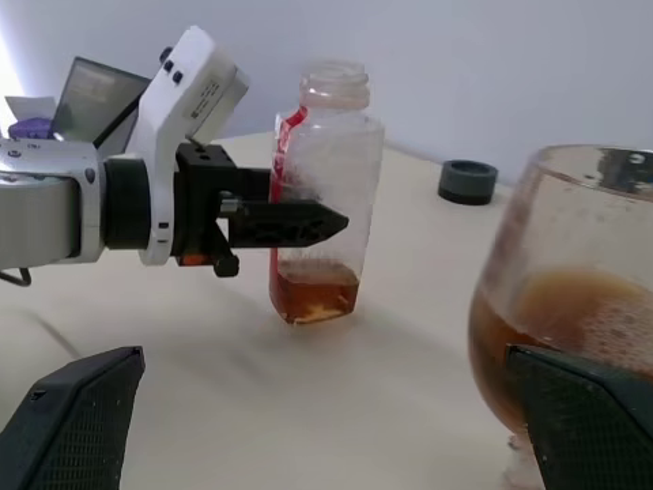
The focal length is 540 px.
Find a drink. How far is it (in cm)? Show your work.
Pixel: (312, 289)
Edge pixels: (270, 291), (357, 291)
Span in pixels = 357 - 270 = 87 px
Physical span ≈ 6.3 cm
Depth = focal length · physical span / span in pixels = 540 · 6.3 / 87 = 39.1 cm
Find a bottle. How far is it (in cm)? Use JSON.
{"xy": [329, 142], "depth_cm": 30.2}
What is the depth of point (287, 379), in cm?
33.4
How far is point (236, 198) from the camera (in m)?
0.301
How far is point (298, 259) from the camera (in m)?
0.347
